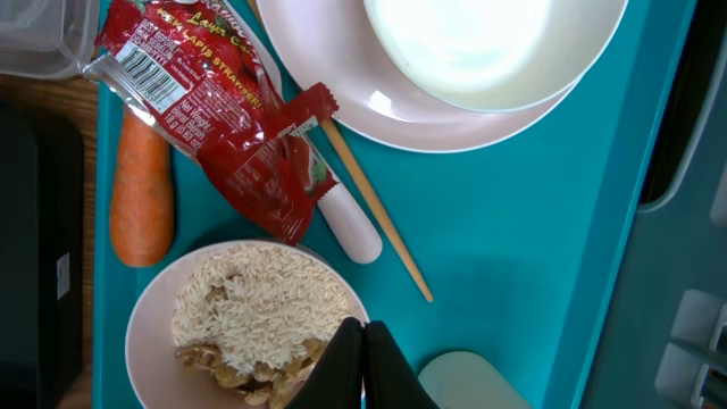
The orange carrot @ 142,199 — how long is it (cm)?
It comes to about 7.4 cm.

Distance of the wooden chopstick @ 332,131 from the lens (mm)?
It's roughly 203 mm from the lens.

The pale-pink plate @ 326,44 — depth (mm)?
Roughly 191 mm from the viewpoint.

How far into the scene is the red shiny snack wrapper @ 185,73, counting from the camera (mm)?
Estimated at 172 mm.

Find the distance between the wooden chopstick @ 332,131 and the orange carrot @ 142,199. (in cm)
Just about 10.2 cm.

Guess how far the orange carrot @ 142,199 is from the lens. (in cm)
Looks like 18.3 cm.

